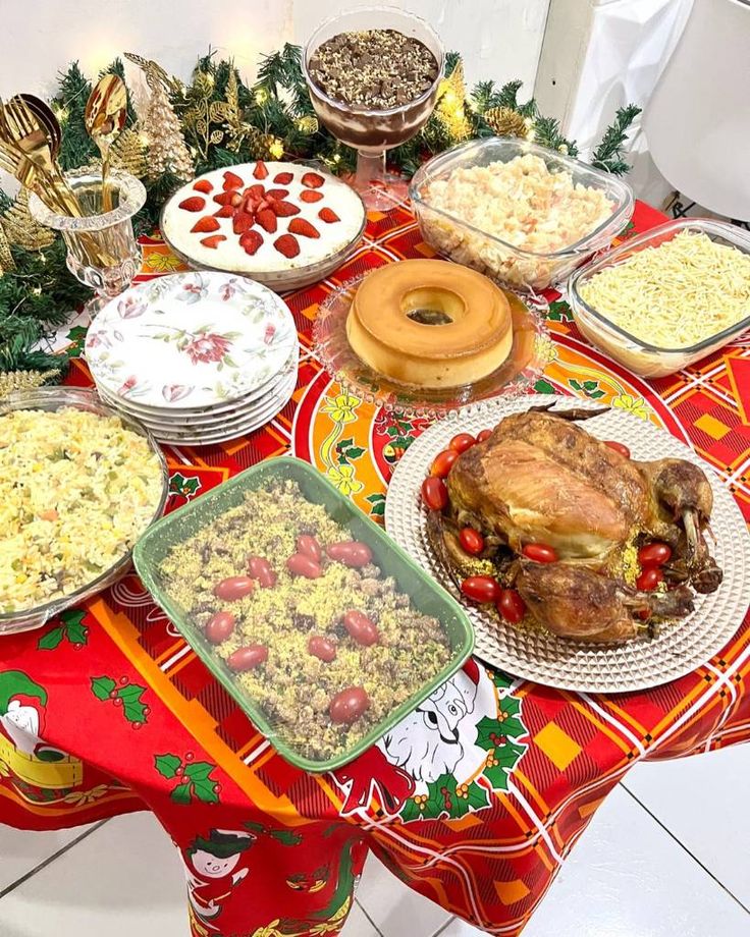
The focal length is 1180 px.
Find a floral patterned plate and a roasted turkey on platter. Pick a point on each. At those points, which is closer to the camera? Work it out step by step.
Floral patterned plate: pixel (190, 341), depth ≈ 143.7 cm
Roasted turkey on platter: pixel (576, 530), depth ≈ 120.5 cm
Depths: 120.5 < 143.7
Answer: roasted turkey on platter
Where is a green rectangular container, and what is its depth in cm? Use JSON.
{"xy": [360, 531], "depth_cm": 122.3}
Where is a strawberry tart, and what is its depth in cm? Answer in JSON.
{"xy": [265, 223], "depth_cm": 163.3}
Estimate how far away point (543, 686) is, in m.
1.211
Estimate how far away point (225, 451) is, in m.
1.412
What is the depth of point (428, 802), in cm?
115.4
